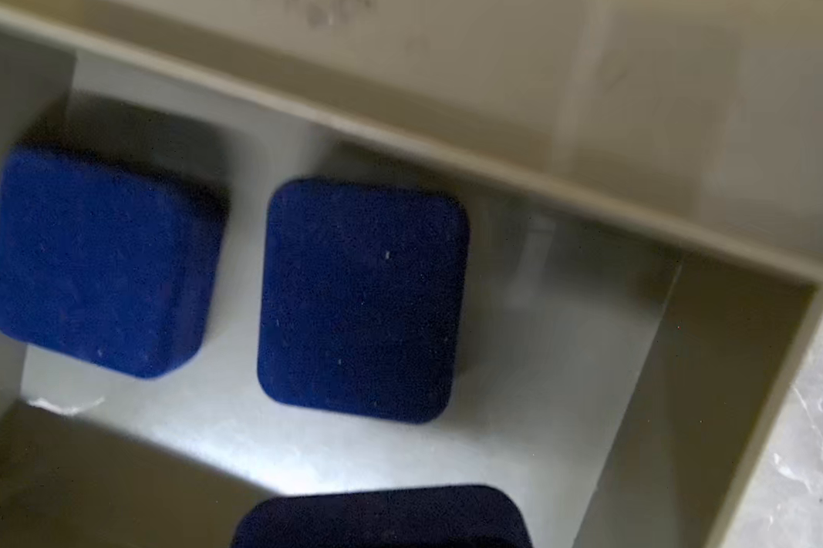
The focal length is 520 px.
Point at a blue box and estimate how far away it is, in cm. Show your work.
Position in the image: (106, 237)
Edge pixels: (77, 358), (124, 168)
Size in the image = √((124 − 77)² + (358 − 168)²) = 196 px
Actual size ≈ 5.2 cm
Distance = focal length × actual size / size in the image = 520 × 5.2 / 196 = 13.8 cm
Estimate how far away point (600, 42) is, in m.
0.089
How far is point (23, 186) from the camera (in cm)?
14.1
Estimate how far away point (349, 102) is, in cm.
9.4
